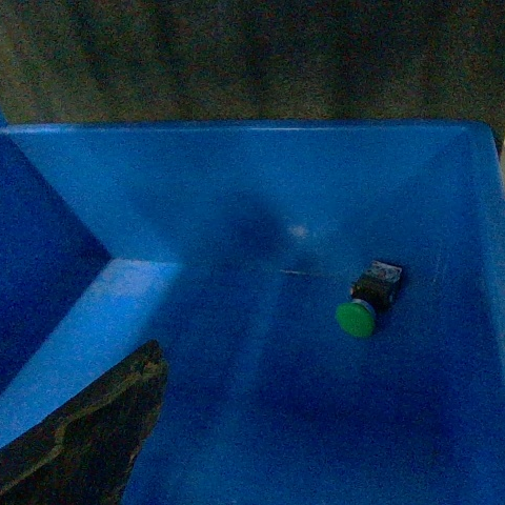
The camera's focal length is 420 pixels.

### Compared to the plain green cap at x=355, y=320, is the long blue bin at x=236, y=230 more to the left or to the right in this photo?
left

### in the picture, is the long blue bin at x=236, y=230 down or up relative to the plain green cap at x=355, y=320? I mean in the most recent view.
up

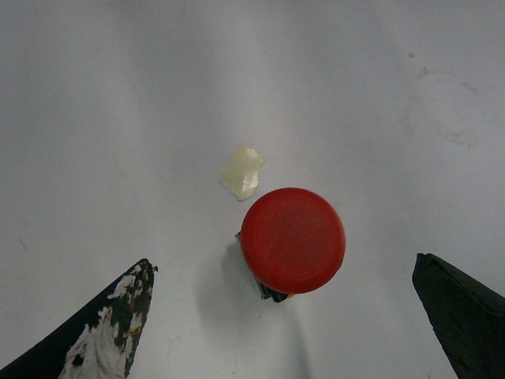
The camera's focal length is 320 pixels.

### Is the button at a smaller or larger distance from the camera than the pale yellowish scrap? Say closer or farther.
closer

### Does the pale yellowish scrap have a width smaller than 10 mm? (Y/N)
N

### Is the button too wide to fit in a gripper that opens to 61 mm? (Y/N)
N

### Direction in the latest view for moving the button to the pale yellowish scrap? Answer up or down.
up

